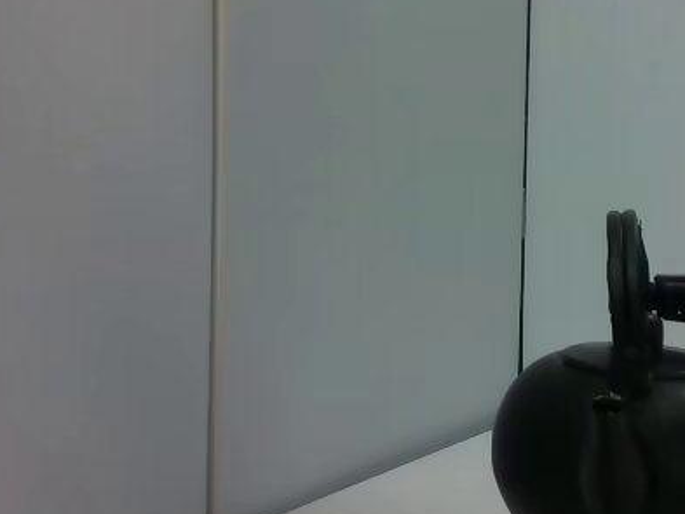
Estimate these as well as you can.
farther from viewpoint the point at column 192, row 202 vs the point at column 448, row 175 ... point at column 448, row 175
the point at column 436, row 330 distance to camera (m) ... 0.84
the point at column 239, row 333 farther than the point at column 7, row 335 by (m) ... 0.13
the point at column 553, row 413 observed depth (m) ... 0.46
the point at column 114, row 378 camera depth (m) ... 0.58
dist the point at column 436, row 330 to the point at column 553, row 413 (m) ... 0.38
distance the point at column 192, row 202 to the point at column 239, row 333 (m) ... 0.09
